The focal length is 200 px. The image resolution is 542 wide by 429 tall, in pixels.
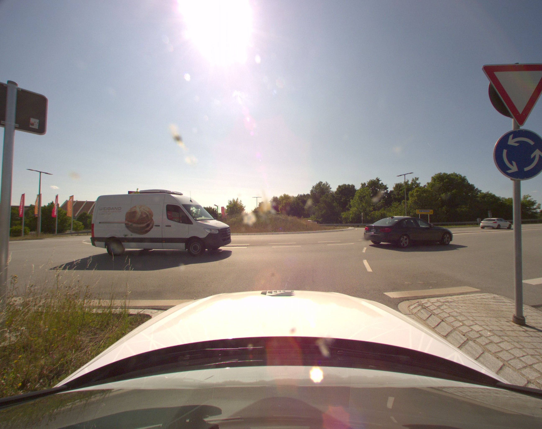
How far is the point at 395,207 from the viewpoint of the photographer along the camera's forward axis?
4822cm

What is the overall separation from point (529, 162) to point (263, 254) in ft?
22.8

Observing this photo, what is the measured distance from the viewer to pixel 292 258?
7.28 metres

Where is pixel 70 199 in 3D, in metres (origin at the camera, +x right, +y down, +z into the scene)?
(-39.35, -2.52, 38.99)

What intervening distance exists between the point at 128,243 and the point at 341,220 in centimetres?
4657

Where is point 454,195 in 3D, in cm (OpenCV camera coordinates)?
(4346, -422, 4916)

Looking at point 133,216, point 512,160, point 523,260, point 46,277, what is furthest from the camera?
point 133,216

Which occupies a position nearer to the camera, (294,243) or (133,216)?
(133,216)

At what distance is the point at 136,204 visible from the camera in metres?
8.46

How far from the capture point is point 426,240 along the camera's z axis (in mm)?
9663

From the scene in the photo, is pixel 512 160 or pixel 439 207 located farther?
pixel 439 207

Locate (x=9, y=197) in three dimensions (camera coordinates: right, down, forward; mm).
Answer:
(-3010, -175, 2297)

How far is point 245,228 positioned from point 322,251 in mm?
16621

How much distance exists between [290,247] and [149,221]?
20.4ft

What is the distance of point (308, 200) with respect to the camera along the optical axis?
67.3m

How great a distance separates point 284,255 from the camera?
7.83 meters

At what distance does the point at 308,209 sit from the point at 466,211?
125 feet

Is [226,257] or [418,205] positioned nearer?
[226,257]

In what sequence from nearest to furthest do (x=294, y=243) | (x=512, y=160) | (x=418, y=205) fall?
(x=512, y=160)
(x=294, y=243)
(x=418, y=205)

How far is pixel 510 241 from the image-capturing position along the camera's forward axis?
1153cm

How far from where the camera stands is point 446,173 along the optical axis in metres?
52.2

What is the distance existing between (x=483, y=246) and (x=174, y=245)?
544 inches

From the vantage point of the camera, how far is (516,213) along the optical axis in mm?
44697
